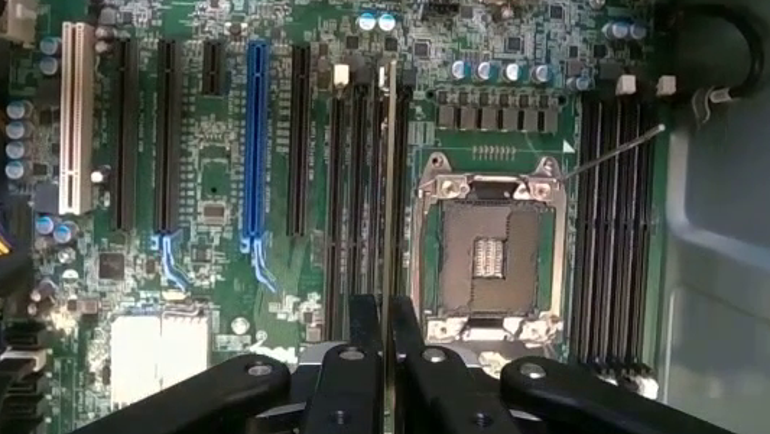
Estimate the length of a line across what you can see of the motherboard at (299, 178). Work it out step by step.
True span ≈ 31.8 cm
Endpoints: (11, 192), (662, 162)
Apparent span = √((662 − 11)² + (192 − 162)²) = 652 px
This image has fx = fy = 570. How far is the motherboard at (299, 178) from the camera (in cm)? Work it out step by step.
Depth = focal length × true span / apparent span = 570 × 31.8 / 652 = 27.8 cm
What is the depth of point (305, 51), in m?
0.261
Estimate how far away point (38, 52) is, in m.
0.263
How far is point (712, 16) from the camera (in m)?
0.253
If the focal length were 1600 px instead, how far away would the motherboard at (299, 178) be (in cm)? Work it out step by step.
Depth = focal length × true span / apparent span = 1600 × 31.8 / 652 = 78.0 cm
